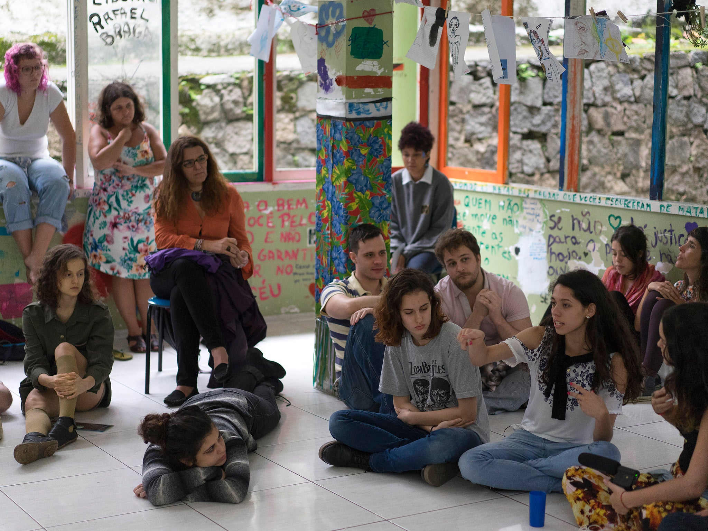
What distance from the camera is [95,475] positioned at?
3.20m

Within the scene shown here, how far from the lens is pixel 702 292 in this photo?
4.05 meters

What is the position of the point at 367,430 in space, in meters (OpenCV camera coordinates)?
(0.05, 0.62, 3.19)

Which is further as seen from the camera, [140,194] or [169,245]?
[140,194]

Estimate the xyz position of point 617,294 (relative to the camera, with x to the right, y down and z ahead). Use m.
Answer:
(1.32, 0.14, 4.28)

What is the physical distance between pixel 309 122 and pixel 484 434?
3.50 m

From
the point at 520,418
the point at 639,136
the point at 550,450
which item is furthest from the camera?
the point at 639,136

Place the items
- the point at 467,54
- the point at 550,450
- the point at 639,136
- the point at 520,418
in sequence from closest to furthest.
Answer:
1. the point at 550,450
2. the point at 520,418
3. the point at 639,136
4. the point at 467,54

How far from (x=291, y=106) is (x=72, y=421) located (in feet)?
10.3

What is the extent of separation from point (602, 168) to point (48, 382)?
3.45 meters

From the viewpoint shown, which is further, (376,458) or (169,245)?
(169,245)

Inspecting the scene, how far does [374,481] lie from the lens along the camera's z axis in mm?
3146

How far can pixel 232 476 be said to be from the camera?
298 cm

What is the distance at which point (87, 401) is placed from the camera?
388cm

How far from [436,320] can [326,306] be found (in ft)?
2.66

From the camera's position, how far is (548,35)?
402 centimetres

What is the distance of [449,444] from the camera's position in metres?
3.06

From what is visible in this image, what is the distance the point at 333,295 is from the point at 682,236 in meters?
2.01

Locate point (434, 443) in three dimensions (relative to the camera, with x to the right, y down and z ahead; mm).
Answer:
(288, 635, 3053)

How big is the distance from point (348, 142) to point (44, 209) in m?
1.94

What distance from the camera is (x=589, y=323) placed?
2.95 meters

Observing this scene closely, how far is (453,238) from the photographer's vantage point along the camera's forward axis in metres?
3.80
